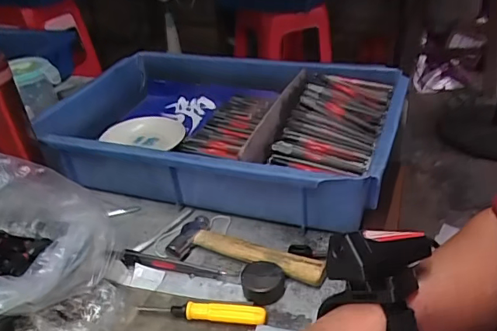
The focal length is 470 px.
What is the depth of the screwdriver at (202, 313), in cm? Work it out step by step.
Edge pixels: (137, 307), (266, 318)
Physical span parallel to the image plane ≈ 11.4 cm
Apparent span = √((266 − 137)² + (318 − 307)²) = 129 px
Depth = focal length × physical span / apparent span = 470 × 11.4 / 129 = 41.5 cm
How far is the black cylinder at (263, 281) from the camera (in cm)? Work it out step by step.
Edge pixels: (240, 283), (285, 283)
Physical span parallel to the image plane ≈ 4.2 cm
Apparent span = 285 − 240 = 45 px
Depth = focal length × physical span / apparent span = 470 × 4.2 / 45 = 43.9 cm
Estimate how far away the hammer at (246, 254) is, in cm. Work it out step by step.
Edge pixels: (174, 238), (325, 269)
Physical span parallel to the image plane ≈ 15.7 cm
Apparent span = √((325 − 174)² + (269 − 238)²) = 154 px
Depth = focal length × physical span / apparent span = 470 × 15.7 / 154 = 47.9 cm
